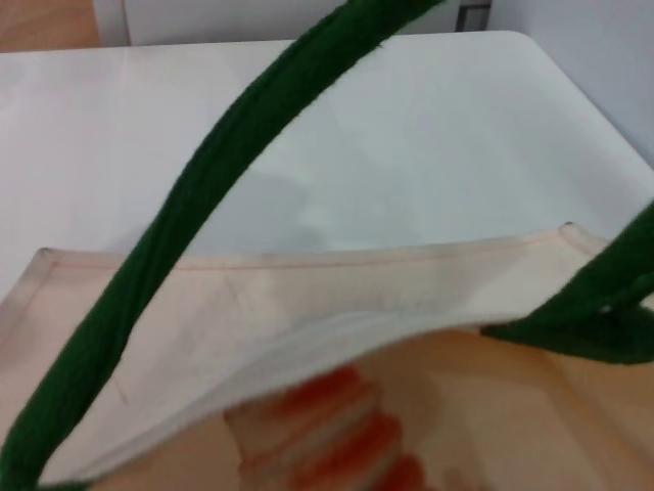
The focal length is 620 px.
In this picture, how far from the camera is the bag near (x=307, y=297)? 39.4 cm
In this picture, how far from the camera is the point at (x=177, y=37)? 65.6 cm
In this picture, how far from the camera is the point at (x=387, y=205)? 45.9 cm
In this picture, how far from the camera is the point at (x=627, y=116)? 53.7 cm
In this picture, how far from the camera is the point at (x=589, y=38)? 57.5 cm
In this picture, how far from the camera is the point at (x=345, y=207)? 45.5 cm
